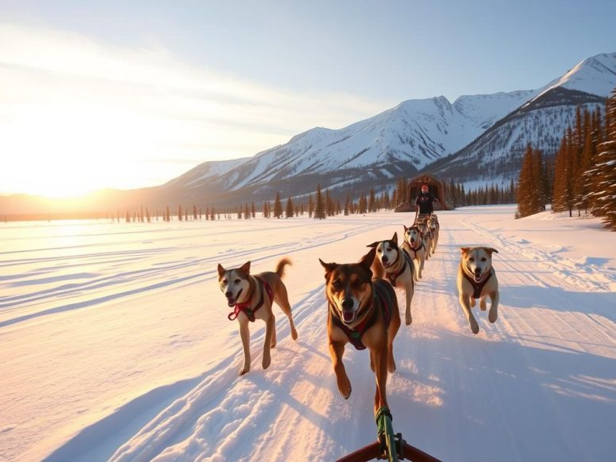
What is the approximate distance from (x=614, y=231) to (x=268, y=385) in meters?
25.9

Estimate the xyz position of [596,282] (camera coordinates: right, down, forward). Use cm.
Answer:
(725, 129, 774)

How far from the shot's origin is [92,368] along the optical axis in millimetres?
5095

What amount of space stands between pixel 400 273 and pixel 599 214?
26.5m

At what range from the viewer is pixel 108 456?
321 centimetres

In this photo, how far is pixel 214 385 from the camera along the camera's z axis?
4240 mm

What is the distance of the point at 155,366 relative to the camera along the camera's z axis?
5032 millimetres

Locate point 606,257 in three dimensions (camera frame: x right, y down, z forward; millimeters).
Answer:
(10417, 940, 10721)

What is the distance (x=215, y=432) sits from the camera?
341 cm

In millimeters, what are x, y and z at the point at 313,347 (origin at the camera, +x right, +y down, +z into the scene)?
(100, 1889, 5306)

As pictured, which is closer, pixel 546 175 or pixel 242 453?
pixel 242 453

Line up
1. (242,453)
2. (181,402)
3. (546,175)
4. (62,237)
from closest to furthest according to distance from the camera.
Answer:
(242,453) → (181,402) → (62,237) → (546,175)

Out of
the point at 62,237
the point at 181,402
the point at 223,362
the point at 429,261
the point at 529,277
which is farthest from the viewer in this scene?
the point at 62,237

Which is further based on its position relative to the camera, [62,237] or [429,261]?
[62,237]

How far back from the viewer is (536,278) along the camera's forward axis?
8.78 m

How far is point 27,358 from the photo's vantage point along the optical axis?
5619 mm

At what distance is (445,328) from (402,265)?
1.38m

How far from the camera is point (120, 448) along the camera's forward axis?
327 cm

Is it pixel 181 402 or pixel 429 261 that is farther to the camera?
pixel 429 261

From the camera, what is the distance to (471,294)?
556 centimetres

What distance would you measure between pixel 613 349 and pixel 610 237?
1685 cm

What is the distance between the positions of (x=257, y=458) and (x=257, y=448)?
0.45 ft

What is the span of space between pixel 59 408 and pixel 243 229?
43735mm
